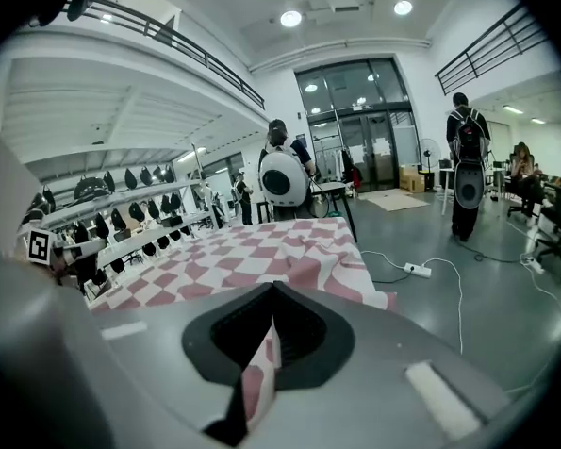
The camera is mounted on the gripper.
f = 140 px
In camera coordinates, pixel x=169, y=191 has a depth of 1.61 m.
Between pixel x=169, y=191 and pixel x=225, y=173, the distance is 4.15 m.
From the viewpoint of this photo, pixel x=238, y=195 is 3.70 m away.
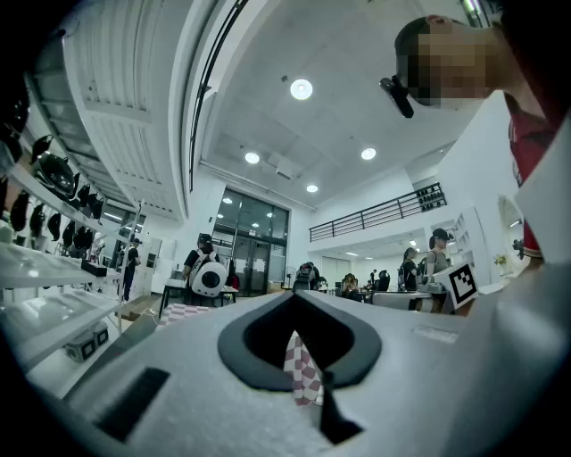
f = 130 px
In camera coordinates, pixel x=177, y=144 has a depth of 1.47 m.
Between pixel x=324, y=238 and pixel x=177, y=144, the distance is 6.38 m.
From the viewpoint of this photo, pixel x=359, y=229 is 5.15 m away.
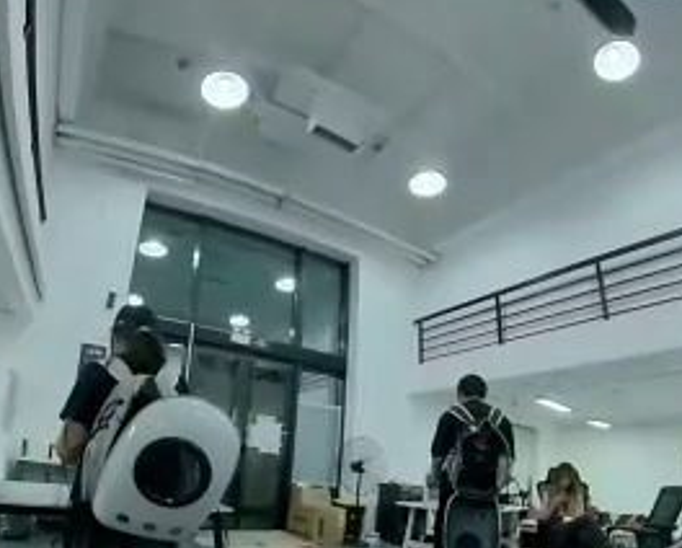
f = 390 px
In camera coordinates, pixel x=481, y=182 has a depth of 6.67 m.
Between pixel x=481, y=182 and pixel x=412, y=104, the distance is 1.79 m.
From the viewpoint of this photo, pixel x=269, y=497 is 4.67 m away.
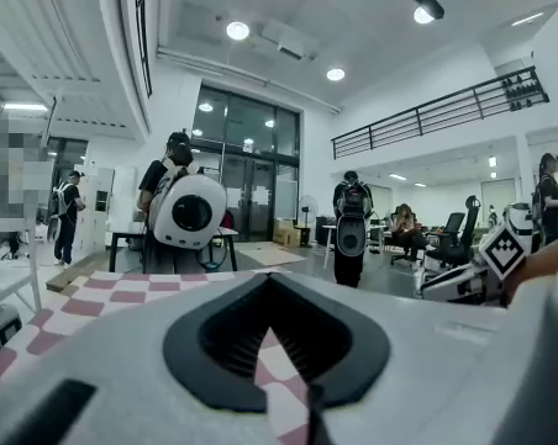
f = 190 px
In camera coordinates, pixel x=205, y=90 has a depth of 4.28 m.
Between pixel x=240, y=218 and pixel x=205, y=90, the distance is 3.95 m.
From the viewpoint of this photo, pixel x=164, y=176 is 0.96 m away.
